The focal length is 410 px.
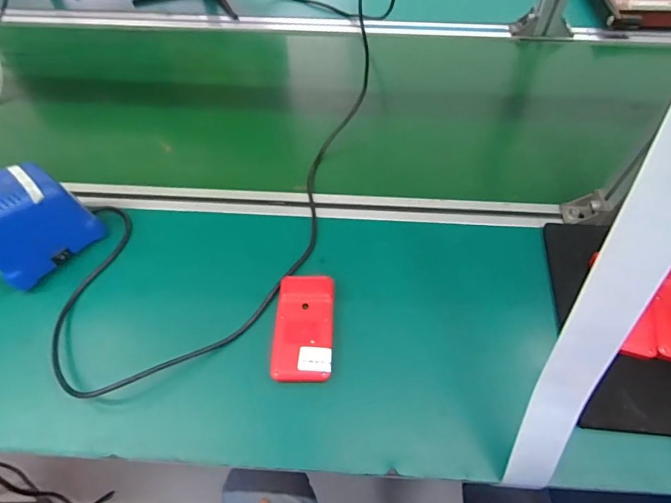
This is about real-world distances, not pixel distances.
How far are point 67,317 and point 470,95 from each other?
2.753 ft

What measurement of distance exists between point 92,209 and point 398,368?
444 millimetres

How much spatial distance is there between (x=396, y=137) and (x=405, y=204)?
429mm

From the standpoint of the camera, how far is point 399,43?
806mm

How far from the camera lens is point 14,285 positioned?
0.507m

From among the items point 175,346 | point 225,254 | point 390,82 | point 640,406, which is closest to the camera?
point 640,406

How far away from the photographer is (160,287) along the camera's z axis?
1.746ft

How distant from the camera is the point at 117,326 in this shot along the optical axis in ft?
1.652

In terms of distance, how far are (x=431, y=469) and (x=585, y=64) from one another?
0.861 m

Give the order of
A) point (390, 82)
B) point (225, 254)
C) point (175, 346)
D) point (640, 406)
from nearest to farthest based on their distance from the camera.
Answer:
1. point (640, 406)
2. point (175, 346)
3. point (225, 254)
4. point (390, 82)

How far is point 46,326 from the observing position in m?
0.499

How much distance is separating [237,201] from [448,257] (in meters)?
0.299

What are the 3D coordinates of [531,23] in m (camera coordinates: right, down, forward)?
(0.373, -0.432, 0.751)

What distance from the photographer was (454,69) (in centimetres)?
86.2

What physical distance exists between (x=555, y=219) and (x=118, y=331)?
0.568 m

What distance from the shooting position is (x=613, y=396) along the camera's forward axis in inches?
15.65

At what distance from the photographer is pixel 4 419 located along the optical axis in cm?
44.8

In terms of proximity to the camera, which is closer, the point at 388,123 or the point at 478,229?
the point at 478,229

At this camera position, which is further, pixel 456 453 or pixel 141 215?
pixel 141 215

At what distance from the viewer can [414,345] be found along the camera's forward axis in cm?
46.9

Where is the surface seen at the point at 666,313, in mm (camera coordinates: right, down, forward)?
(365, 68, 426)

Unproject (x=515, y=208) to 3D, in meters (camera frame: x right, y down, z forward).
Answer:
(0.248, -0.059, 0.545)

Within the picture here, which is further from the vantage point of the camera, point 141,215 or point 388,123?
point 388,123
